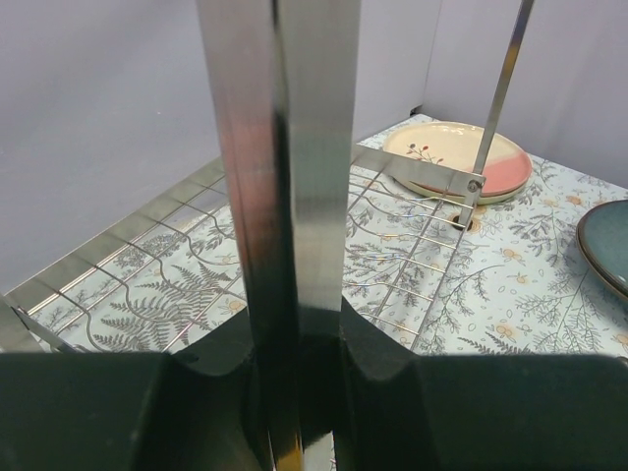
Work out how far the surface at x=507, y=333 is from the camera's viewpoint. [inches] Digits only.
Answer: 14.0
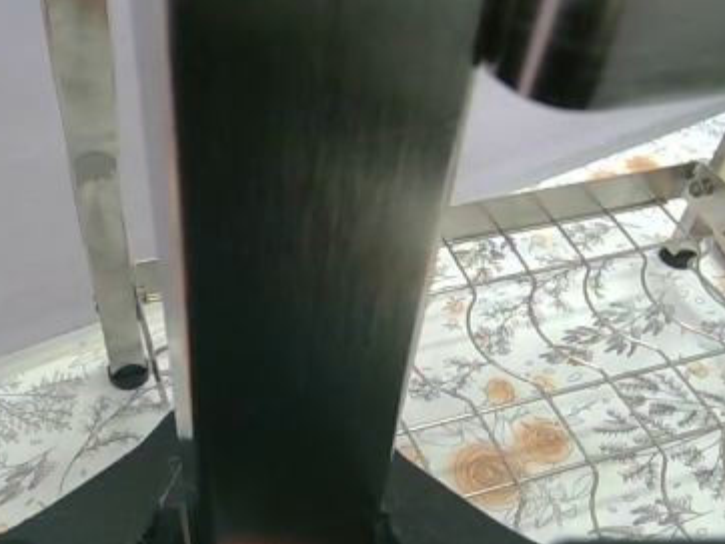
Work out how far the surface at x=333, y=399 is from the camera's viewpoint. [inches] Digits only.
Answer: 2.6
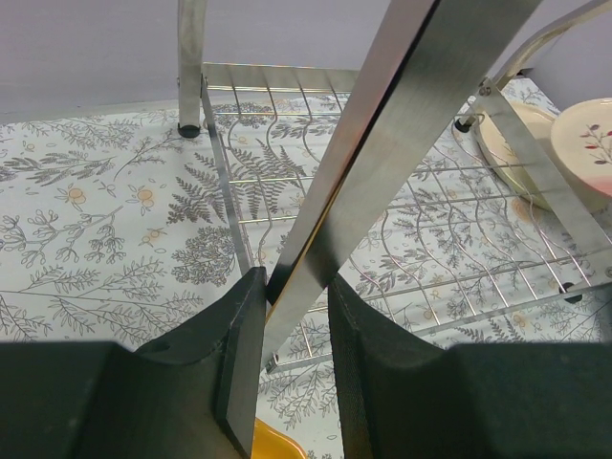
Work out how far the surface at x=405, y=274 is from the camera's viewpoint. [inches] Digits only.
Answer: 14.9
